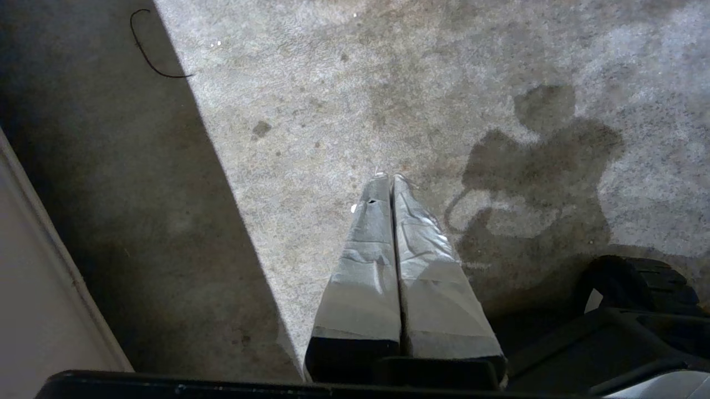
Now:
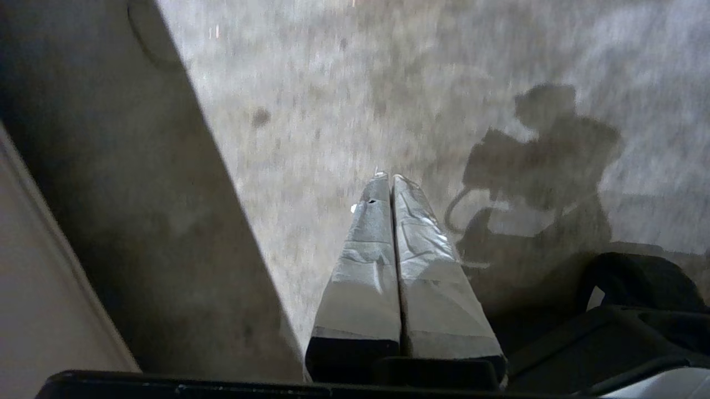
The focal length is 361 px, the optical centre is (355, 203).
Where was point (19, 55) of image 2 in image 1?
[21, 64]
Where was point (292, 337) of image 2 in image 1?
[289, 345]
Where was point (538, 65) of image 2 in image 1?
[536, 80]
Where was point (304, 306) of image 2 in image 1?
[302, 315]
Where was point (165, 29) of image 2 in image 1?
[167, 41]
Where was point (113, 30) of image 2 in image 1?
[116, 41]
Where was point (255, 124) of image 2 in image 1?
[255, 135]
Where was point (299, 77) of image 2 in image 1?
[300, 90]
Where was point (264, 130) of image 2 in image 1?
[264, 141]
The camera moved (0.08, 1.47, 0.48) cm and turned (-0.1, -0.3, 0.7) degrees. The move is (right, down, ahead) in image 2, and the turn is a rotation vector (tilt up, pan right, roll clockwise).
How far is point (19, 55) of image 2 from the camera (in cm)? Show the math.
Same point in image 1: (21, 64)
Lens distortion: small
With the camera's turn undone = (21, 64) rotated by (0.1, 0.3, -0.7) degrees = (23, 68)
Shift in y = 68 − 55 = 13 px
Pixels from centre = 68 − 203 = -135 px
Depth = (focal length × move down − pixels from centre × move ahead) ÷ shift = (361 × 1.47 − (-135) × 0.48) ÷ 13 = (530.67 − (-64.8)) ÷ 13 = 595.47 ÷ 13 = 45.8 cm
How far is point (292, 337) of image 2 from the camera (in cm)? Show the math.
Same point in image 1: (289, 345)
Lens distortion: small
With the camera's turn undone = (289, 345) rotated by (0.1, 0.3, -0.7) degrees = (293, 345)
Shift in y = 345 − 337 = 8 px, too small to triangulate
Depth ≈ 55.2 cm
